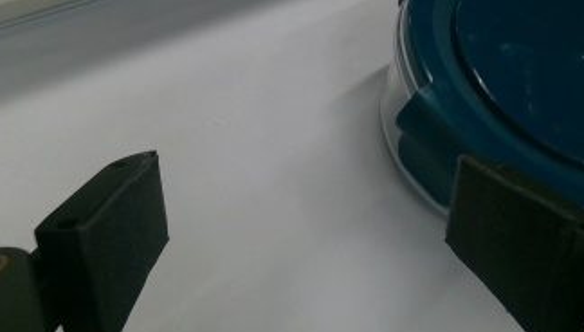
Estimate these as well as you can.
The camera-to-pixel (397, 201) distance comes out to 19.9 cm.
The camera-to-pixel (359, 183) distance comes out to 19.9 cm.
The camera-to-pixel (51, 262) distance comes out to 6.7 cm.
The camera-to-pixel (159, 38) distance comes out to 21.7 cm.
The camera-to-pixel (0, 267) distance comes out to 6.3 cm.
